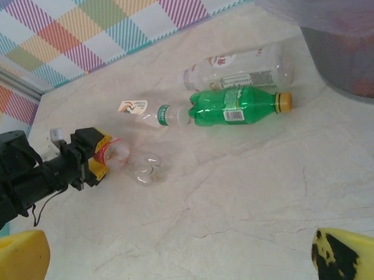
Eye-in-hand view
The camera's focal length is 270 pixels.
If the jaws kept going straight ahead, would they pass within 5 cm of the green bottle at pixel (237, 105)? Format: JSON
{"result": false}

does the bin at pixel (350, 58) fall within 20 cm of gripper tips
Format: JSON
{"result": false}

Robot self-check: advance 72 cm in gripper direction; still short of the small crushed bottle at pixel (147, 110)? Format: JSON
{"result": false}

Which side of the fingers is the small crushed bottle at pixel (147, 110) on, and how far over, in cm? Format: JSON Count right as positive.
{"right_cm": -5.6}

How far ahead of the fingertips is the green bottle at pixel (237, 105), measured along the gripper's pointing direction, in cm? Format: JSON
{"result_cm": 32.5}

